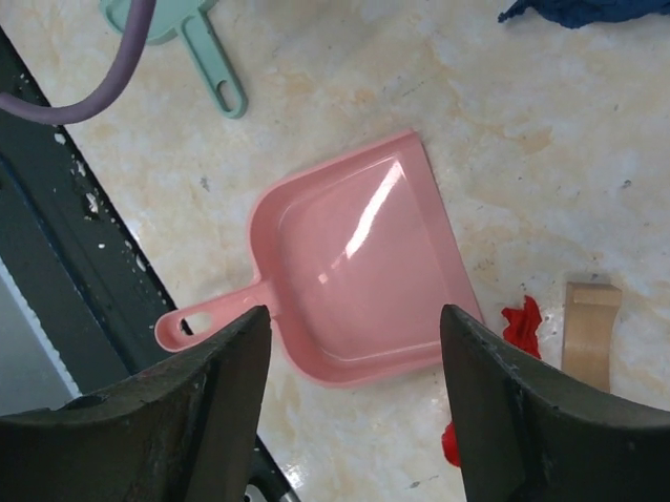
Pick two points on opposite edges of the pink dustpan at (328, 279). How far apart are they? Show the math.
Physical size ≈ 20.5 cm
Edges: (157, 339), (452, 236)
Size in the image = sqrt((452 - 157)^2 + (339 - 236)^2) = 312 px
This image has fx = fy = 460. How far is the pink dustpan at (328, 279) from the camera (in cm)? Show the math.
Distance = focal length * physical size / size in the image = 460 * 20.5 / 312 = 30.2 cm
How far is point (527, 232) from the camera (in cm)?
27.8
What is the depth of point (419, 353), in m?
0.30
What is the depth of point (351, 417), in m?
0.32
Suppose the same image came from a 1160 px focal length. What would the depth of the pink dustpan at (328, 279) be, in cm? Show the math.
Distance = focal length * physical size / size in the image = 1160 * 20.5 / 312 = 76.2 cm
